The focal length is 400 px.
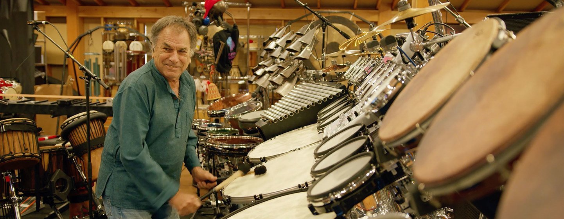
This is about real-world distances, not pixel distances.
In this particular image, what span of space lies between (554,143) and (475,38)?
484 millimetres

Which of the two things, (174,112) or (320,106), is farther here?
(320,106)

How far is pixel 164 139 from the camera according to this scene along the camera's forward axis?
2018mm

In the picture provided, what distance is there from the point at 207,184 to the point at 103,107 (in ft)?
10.9

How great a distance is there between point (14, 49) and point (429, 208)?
818 cm

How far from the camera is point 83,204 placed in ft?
13.2

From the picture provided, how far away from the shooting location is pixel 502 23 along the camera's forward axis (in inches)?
36.3

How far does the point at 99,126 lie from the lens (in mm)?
3865

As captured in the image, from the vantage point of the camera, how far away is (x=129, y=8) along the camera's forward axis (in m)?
9.70

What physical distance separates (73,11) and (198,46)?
457cm

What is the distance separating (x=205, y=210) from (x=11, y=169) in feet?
6.30

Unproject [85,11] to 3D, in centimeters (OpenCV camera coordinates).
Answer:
(-485, -241, 984)

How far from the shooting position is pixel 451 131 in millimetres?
723

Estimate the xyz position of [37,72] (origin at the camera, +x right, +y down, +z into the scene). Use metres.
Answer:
(-5.64, -0.86, 9.19)

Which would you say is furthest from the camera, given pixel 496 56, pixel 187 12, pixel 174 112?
pixel 187 12

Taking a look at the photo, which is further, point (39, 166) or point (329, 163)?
point (39, 166)

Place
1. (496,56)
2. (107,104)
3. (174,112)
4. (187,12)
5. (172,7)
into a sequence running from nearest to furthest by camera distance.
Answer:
1. (496,56)
2. (174,112)
3. (107,104)
4. (187,12)
5. (172,7)

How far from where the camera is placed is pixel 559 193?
50cm

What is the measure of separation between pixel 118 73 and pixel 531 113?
1003cm

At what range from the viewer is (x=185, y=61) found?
2.08m

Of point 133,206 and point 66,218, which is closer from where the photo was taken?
point 133,206

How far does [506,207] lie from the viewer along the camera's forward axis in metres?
0.56

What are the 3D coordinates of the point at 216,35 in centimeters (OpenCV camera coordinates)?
(-110, -124, 671)
